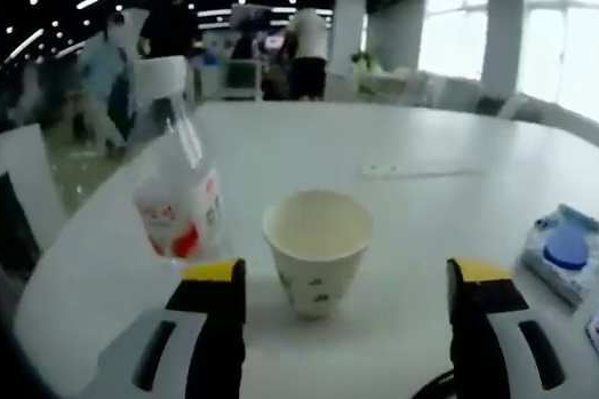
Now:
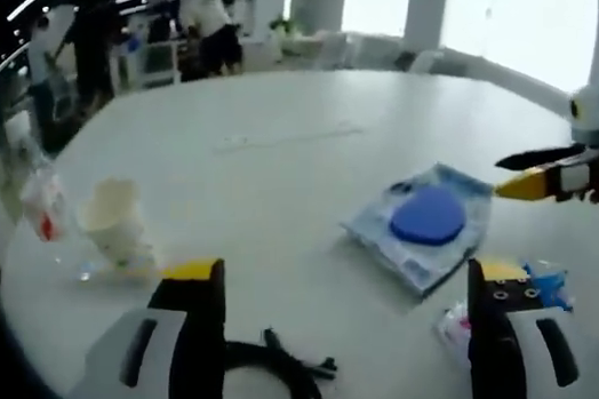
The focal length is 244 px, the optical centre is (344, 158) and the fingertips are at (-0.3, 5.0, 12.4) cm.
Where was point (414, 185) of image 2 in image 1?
[548, 222]
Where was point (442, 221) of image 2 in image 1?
[576, 251]
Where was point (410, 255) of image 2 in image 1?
[568, 276]
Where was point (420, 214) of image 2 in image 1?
[561, 245]
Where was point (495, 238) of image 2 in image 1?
out of view
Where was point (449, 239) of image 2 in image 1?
[583, 264]
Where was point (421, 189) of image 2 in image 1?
[554, 225]
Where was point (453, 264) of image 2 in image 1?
[590, 282]
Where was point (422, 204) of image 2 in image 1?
[560, 237]
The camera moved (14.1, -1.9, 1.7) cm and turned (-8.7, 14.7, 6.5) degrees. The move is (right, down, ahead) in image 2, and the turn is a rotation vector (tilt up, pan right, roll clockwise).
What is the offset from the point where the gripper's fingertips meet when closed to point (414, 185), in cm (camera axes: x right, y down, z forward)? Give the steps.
Same point in image 1: (548, 222)
Lens distortion: too large to triangulate
Estimated depth ~ 31.9 cm
Right of the camera ~ 9.4 cm
Down from the camera ~ 3.6 cm
From the fingertips = (right, down, depth) - fingertips = (9.4, 3.6, 31.9) - (-0.3, 5.0, 12.4) = (9.7, -1.4, 19.5) cm
Between the fingers? no
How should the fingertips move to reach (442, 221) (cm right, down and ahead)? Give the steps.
Same point in image 1: (576, 251)
Lens distortion: too large to triangulate
Estimated depth ~ 25.4 cm
Right of the camera ~ 11.1 cm
Down from the camera ~ 7.1 cm
From the fingertips = (right, down, depth) - fingertips = (11.1, 7.1, 25.4) - (-0.3, 5.0, 12.4) = (11.4, 2.1, 13.0) cm
Between the fingers? no
